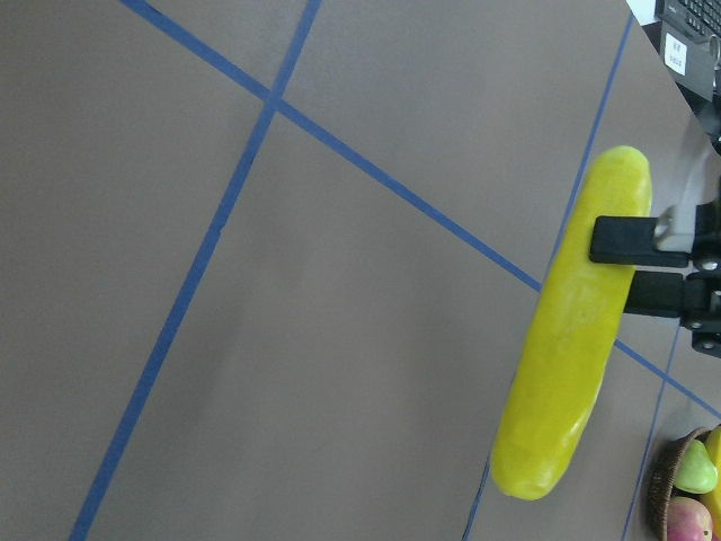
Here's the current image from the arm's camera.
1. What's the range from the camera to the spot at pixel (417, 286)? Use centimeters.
49.1 cm
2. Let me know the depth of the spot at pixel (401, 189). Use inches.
18.4 in
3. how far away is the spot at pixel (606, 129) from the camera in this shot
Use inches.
26.3 in
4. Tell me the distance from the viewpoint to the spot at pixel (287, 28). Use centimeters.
38.6 cm
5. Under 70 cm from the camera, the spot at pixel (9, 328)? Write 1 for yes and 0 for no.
1
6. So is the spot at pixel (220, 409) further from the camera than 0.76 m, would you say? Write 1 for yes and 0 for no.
0
